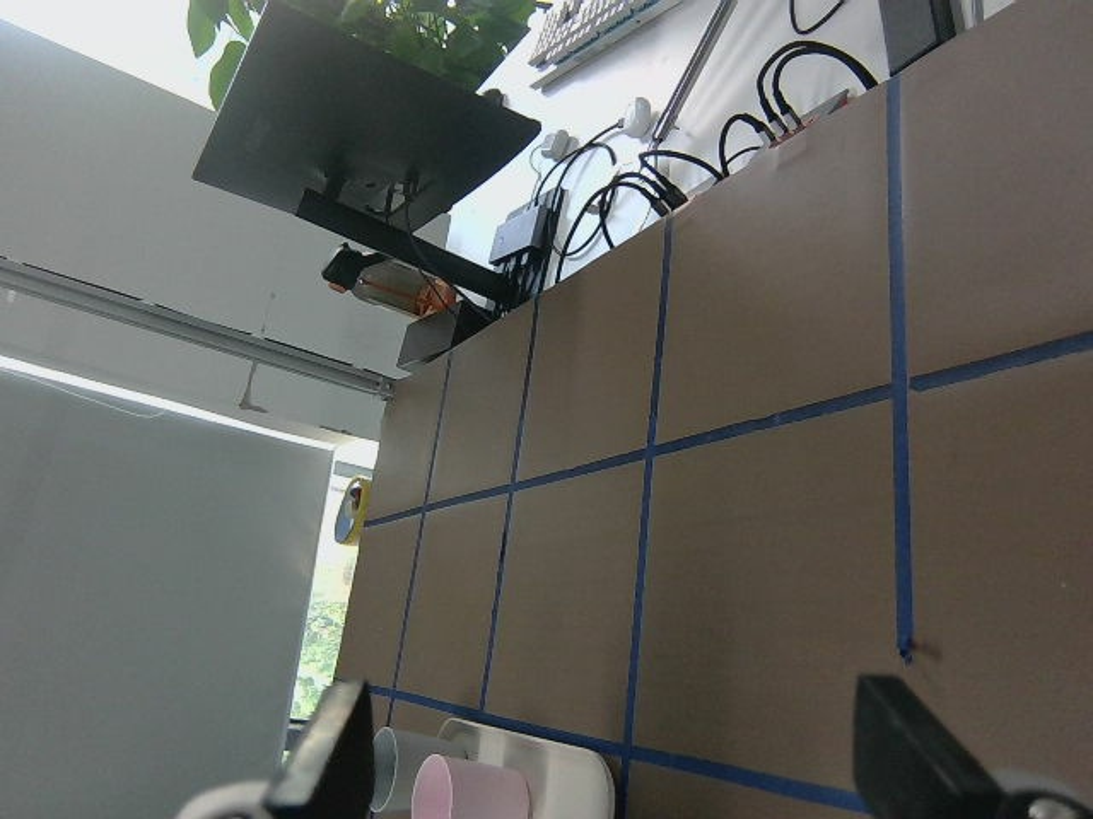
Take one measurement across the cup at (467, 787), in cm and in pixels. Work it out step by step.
Real span ≈ 10.0 cm
Edges: (414, 787), (526, 787)
Apparent span = 526 - 414 = 112 px
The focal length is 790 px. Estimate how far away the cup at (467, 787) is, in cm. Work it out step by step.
Depth = focal length × real span / apparent span = 790 × 10.0 / 112 = 70.5 cm
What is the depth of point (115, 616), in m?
1.998
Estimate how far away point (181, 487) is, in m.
2.152
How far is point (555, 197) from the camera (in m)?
1.140
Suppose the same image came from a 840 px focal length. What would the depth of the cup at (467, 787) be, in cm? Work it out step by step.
Depth = focal length × real span / apparent span = 840 × 10.0 / 112 = 75.0 cm
